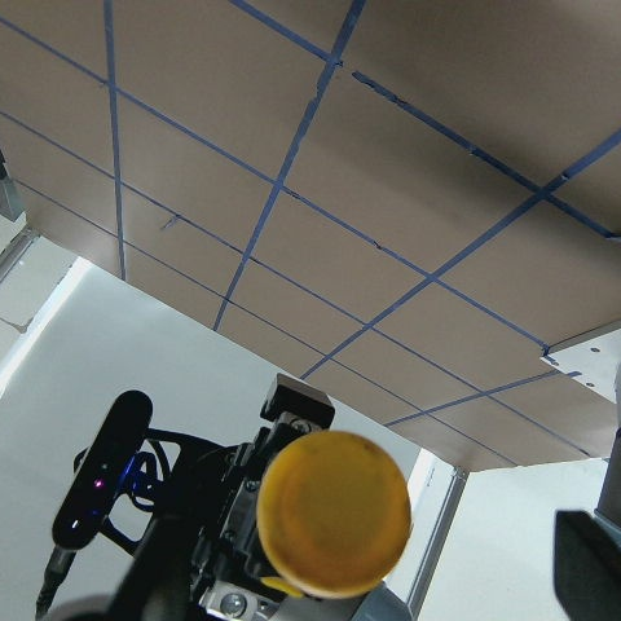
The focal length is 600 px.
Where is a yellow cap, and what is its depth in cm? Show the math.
Location: (334, 503)
Edges: (326, 431), (340, 597)
Size in the image = √((340 - 326)² + (597 - 431)²) = 167 px
Real size ≈ 3.7 cm
Depth = focal length · real size / size in the image = 600 · 3.7 / 167 = 13.3 cm
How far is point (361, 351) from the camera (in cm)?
114.4
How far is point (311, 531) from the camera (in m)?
0.138
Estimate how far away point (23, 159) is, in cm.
106.4
